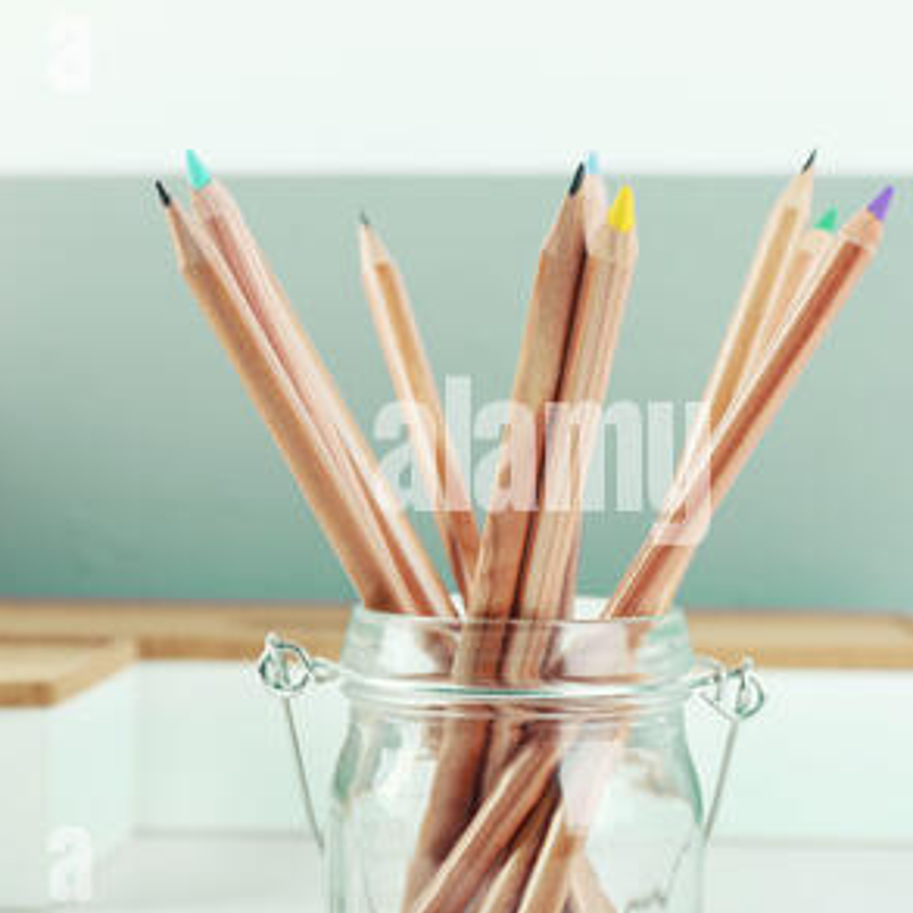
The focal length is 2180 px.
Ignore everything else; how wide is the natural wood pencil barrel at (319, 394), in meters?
0.007 m.
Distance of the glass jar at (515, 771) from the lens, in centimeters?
43.2 cm.
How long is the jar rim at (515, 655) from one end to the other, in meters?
0.070 m.
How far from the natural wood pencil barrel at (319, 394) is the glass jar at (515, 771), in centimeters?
8.5 cm.
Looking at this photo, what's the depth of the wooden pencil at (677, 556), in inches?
17.6 in.
